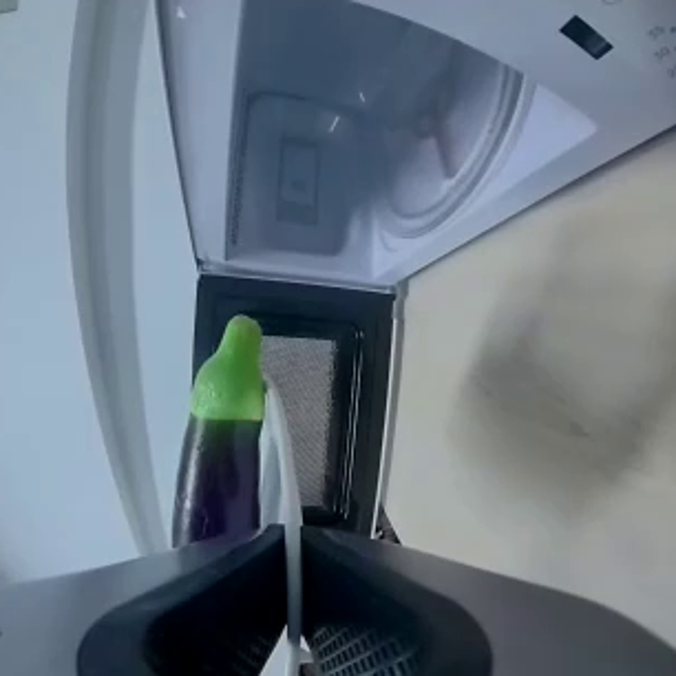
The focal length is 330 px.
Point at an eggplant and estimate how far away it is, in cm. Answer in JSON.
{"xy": [215, 493], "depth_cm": 12.2}
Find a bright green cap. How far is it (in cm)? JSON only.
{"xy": [230, 376], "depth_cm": 11.9}
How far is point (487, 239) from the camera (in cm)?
26.6
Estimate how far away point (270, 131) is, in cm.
38.5
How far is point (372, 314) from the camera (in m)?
0.40
